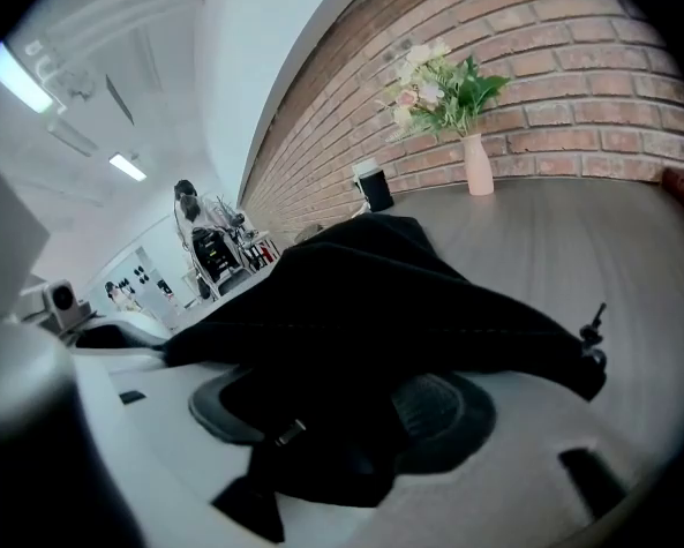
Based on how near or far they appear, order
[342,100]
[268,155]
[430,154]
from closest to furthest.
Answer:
[430,154]
[342,100]
[268,155]

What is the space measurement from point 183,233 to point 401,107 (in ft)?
4.697

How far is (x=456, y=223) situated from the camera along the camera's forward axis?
0.266 metres

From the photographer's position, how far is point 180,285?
10.514 ft

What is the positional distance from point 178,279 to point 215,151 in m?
3.050

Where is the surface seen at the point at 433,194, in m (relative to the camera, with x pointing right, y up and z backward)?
(0.268, 0.228, -0.446)

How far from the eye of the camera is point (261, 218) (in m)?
2.689

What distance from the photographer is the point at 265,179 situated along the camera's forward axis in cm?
155.0

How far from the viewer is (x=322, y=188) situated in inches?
38.32

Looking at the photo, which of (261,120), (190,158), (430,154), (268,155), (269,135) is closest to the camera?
(430,154)

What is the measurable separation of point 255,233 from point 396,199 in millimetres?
1539

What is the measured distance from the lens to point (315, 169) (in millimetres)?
902

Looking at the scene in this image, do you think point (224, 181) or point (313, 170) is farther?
point (224, 181)

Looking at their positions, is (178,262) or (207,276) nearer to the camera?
(207,276)

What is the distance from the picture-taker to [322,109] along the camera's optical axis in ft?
1.915

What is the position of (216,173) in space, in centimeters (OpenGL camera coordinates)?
(-285.5, 225.1, -302.5)

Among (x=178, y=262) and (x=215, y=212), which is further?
(x=178, y=262)

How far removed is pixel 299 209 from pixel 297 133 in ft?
2.116

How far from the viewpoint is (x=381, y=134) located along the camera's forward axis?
508 mm

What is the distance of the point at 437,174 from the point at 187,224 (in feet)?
4.835

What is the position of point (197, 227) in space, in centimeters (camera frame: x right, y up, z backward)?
(-98.0, 30.1, -94.3)

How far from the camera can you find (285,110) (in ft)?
2.383

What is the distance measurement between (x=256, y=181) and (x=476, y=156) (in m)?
2.212
